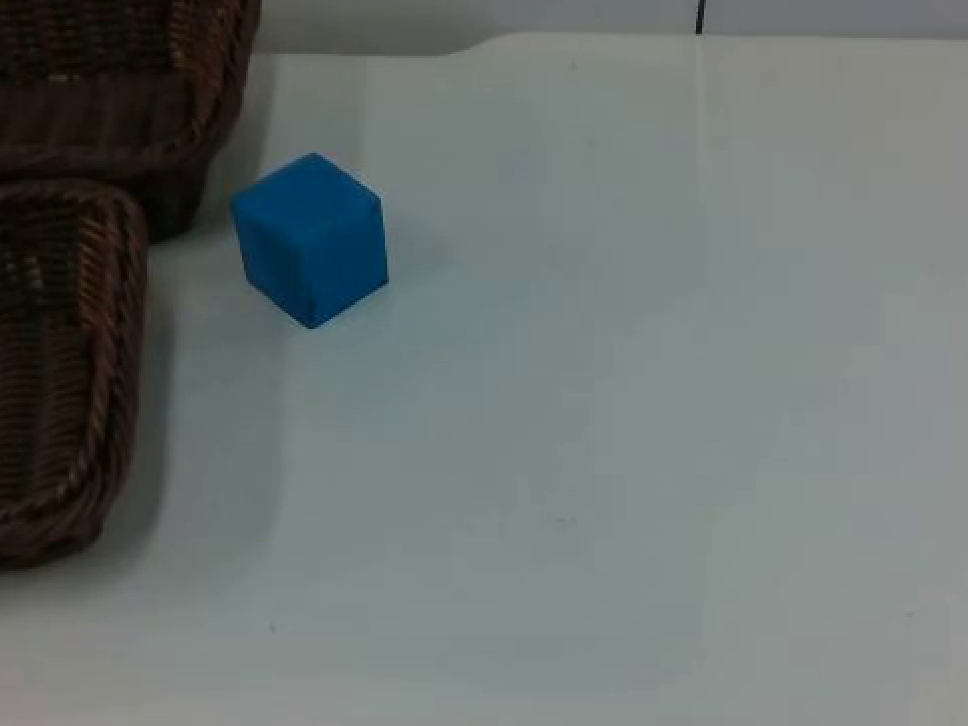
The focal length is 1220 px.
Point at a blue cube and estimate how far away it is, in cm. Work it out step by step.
Location: (311, 226)
Edges: (275, 172), (350, 303)
Span in pixels = sqrt((350 - 275)^2 + (303 - 172)^2) = 151 px
Physical span ≈ 6.7 cm
Depth = focal length * physical span / span in pixels = 1220 * 6.7 / 151 = 54.1 cm
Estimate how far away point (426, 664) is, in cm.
45.2
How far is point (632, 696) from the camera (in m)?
0.442
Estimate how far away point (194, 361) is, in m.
0.557
